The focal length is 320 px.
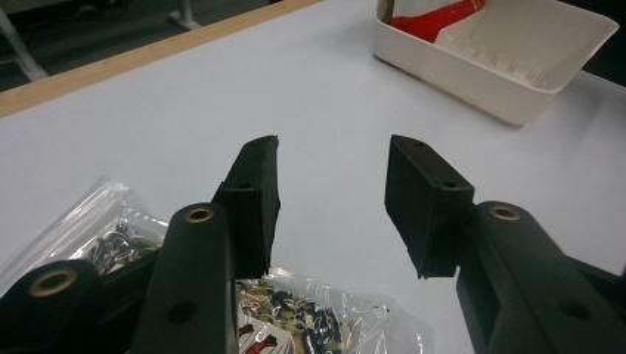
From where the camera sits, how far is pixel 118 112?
1.022 ft

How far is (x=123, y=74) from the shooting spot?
354 mm

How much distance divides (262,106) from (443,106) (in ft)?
0.684

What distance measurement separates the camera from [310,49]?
427mm

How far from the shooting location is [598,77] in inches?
17.82

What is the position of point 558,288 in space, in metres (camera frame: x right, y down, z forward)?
(0.042, 0.019, 0.054)

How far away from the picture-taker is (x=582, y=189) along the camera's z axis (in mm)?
307

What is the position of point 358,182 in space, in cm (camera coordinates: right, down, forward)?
(4.1, 0.5, 28.3)

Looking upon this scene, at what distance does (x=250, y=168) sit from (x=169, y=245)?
0.031 m

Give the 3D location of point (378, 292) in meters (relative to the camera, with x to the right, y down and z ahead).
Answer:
(0.046, 0.080, 0.220)

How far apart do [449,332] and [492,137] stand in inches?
8.82

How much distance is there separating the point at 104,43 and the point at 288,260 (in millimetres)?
1816

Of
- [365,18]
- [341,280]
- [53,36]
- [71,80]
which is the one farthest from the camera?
[53,36]

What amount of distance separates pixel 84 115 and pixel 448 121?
14.66 inches

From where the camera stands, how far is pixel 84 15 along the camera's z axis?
1728 millimetres

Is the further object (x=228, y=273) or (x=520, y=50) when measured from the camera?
(x=520, y=50)

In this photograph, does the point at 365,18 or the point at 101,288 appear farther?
the point at 365,18

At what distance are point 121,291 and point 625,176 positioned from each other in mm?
444

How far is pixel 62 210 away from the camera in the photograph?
236mm

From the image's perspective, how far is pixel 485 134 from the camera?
345 mm

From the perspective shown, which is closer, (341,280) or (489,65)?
(341,280)

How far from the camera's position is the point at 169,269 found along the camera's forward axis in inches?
2.38

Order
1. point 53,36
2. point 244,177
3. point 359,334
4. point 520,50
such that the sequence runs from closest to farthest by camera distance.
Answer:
1. point 244,177
2. point 359,334
3. point 520,50
4. point 53,36
